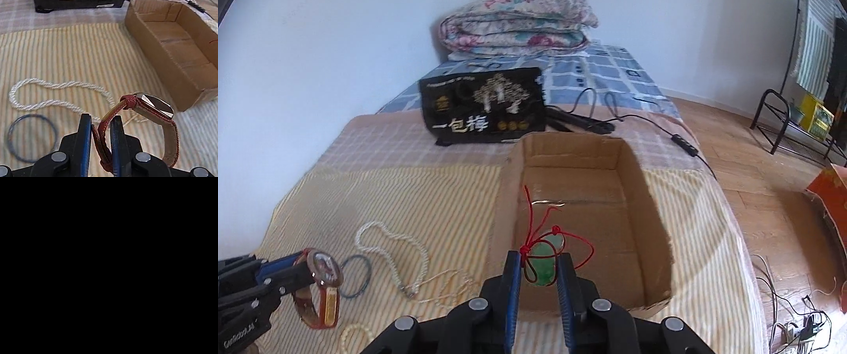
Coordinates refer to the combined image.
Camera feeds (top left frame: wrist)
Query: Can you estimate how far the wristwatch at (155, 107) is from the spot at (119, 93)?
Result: 181 millimeters.
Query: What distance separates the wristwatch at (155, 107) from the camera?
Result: 123 millimeters.
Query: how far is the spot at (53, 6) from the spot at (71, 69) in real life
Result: 199 millimeters.
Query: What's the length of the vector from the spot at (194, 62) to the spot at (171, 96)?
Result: 123 millimeters.
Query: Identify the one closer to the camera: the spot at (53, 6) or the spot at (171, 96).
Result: The spot at (171, 96).
